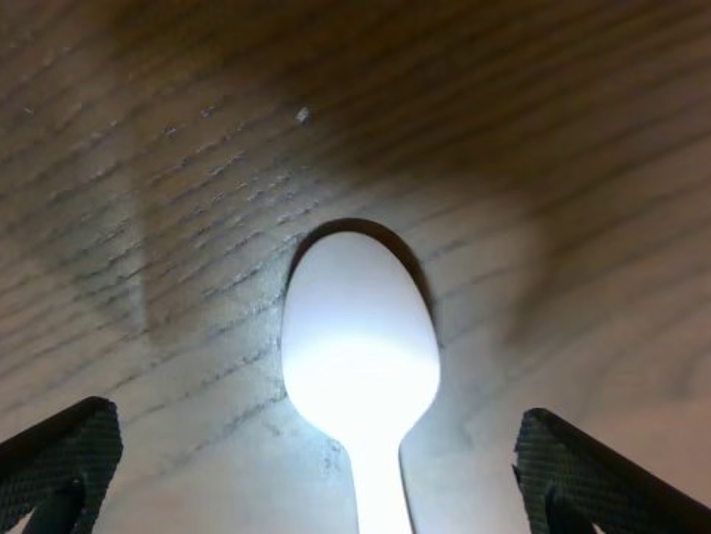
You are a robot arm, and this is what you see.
Operator: How far should the hand move laterally to line up with the white handle at (x=375, y=462)?
Robot: Taken left-right from the claw, the white handle at (x=375, y=462) is located 1.5 centimeters right.
Operator: how far ahead along the gripper direction is the white handle at (x=375, y=462)
Robot: In the gripper's forward direction, the gap from the tips to the white handle at (x=375, y=462) measures 1.7 centimeters.
